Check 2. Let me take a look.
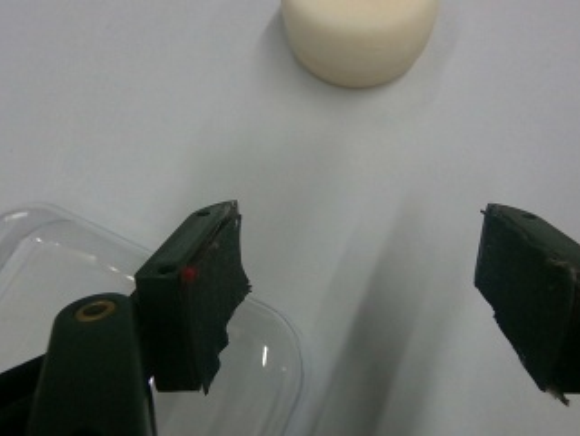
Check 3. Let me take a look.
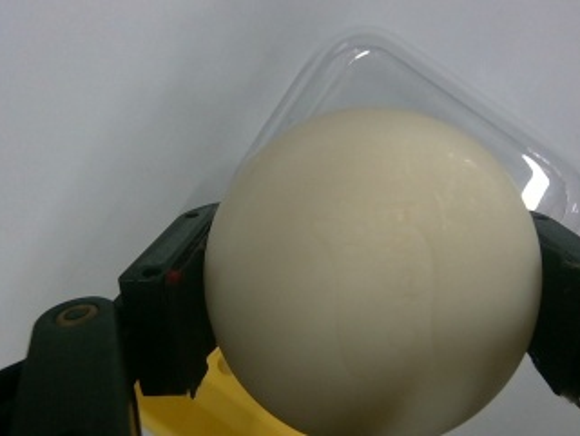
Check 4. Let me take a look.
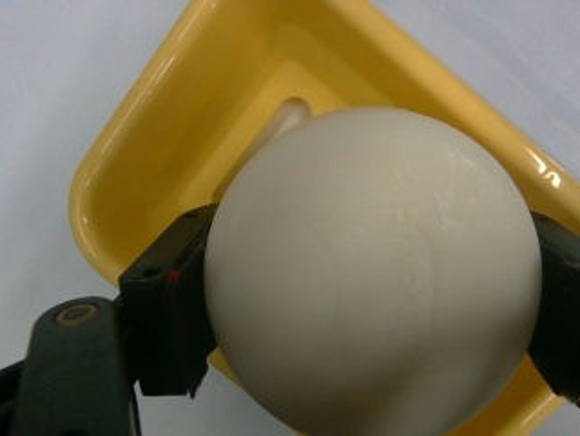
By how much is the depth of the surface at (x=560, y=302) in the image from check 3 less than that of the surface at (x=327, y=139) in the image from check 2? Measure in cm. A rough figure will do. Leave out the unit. 10
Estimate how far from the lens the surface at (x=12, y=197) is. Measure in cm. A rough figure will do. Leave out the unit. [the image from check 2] 18
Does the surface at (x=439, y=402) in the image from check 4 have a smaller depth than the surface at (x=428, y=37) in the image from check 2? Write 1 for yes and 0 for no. 1
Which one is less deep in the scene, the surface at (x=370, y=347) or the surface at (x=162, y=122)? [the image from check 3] surface at (x=370, y=347)
